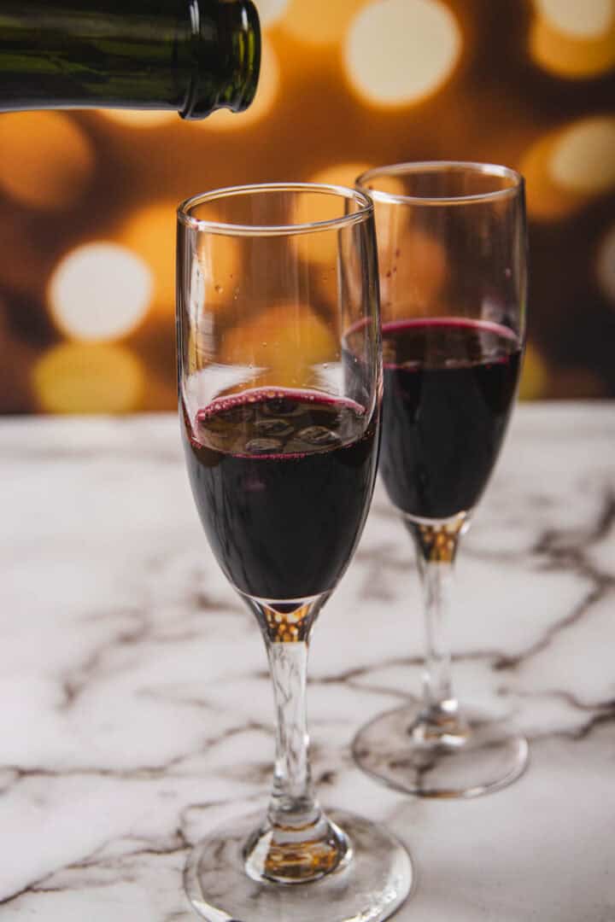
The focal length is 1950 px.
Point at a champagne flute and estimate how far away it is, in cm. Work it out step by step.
Pixel: (445, 434)
Edge pixels: (436, 793), (454, 161)
Apparent size = √((454 − 436)² + (793 − 161)²) = 632 px
True size ≈ 18.8 cm
Distance = focal length × true size / apparent size = 1950 × 18.8 / 632 = 58.0 cm
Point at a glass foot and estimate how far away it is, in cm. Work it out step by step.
Pixel: (441, 753)
Edge pixels: (352, 748), (527, 759)
Apparent size = √((527 − 352)² + (759 − 748)²) = 175 px
True size ≈ 5.5 cm
Distance = focal length × true size / apparent size = 1950 × 5.5 / 175 = 61.3 cm
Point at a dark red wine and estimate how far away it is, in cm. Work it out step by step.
Pixel: (281, 486)
Edge pixels: (274, 388), (290, 598)
Apparent size = √((290 − 274)² + (598 − 388)²) = 211 px
True size ≈ 5.6 cm
Distance = focal length × true size / apparent size = 1950 × 5.6 / 211 = 51.8 cm
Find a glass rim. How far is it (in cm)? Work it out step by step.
Pixel: (275, 229)
Edge pixels: (177, 214), (372, 205)
Apparent size = √((372 − 177)² + (214 − 205)²) = 195 px
True size ≈ 5.1 cm
Distance = focal length × true size / apparent size = 1950 × 5.1 / 195 = 51.0 cm
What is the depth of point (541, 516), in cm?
75.6
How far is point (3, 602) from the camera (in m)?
0.699
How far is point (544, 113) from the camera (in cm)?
81.1
